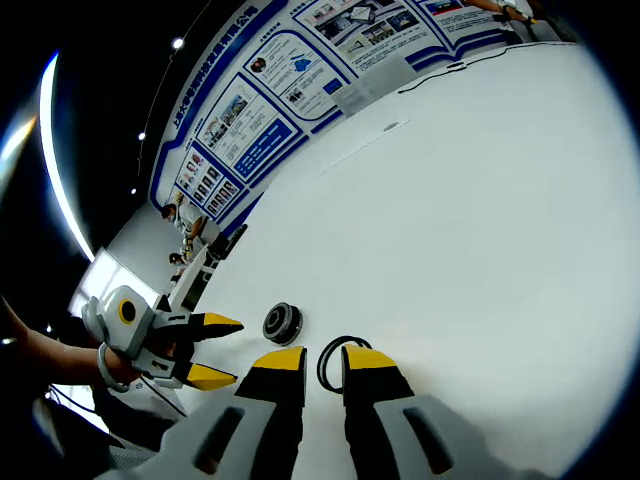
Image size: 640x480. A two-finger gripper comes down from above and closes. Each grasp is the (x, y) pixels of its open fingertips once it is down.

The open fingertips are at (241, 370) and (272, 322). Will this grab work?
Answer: No

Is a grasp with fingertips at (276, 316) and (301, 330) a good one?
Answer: Yes

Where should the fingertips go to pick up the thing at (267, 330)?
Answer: [[271, 352], [301, 298]]

